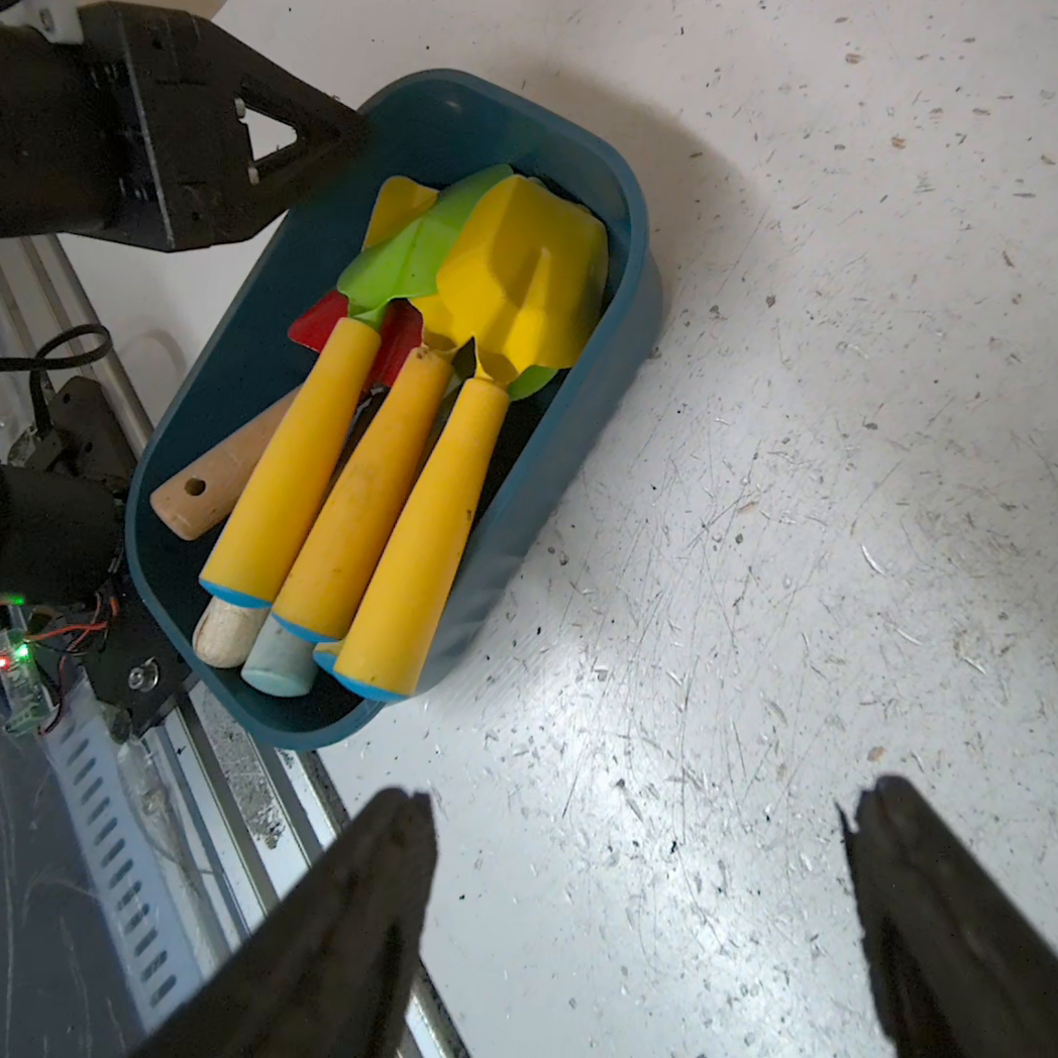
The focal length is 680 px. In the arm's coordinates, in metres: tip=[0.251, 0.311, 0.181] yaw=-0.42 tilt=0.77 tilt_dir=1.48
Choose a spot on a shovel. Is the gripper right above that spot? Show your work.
Shovel: pixel (454, 466)
Where the gripper would land: (768, 706)
Error right in the image ~ -0.099 m
Error up in the image ~ 0.077 m
Image right, in the arm's axes = (cos(yaw), sin(yaw)) = (cos(-0.42), sin(-0.42)) = (0.913, -0.408)
Image up, in the arm's axes = (-sin(yaw), cos(yaw)) = (0.408, 0.913)
Move = error right * image right + error up * image up = -0.099 * (0.913, -0.408) + 0.077 * (0.408, 0.913) = (-0.059, 0.111) m
Target = tip + move = (0.251, 0.311) + (-0.059, 0.111) = (0.192, 0.422) m
Distance to move = sqrt((-0.059)**2 + 0.111**2) = 0.126 m
Lined up (within 0.02 m)? 0.126 >= 0.02, so no
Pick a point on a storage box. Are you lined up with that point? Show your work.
Storage box: pixel (587, 162)
Where the gripper would land: (768, 706)
Error right in the image ~ -0.053 m
Error up in the image ~ 0.187 m
Image right, in the arm's axes = (cos(yaw), sin(yaw)) = (cos(-0.42), sin(-0.42)) = (0.913, -0.408)
Image up, in the arm's axes = (-sin(yaw), cos(yaw)) = (0.408, 0.913)
Move = error right * image right + error up * image up = -0.053 * (0.913, -0.408) + 0.187 * (0.408, 0.913) = (0.028, 0.192) m
Target = tip + move = (0.251, 0.311) + (0.028, 0.192) = (0.279, 0.503) m
Distance to move = sqrt(0.028**2 + 0.192**2) = 0.194 m
Lined up (within 0.02 m)? 0.194 >= 0.02, so no
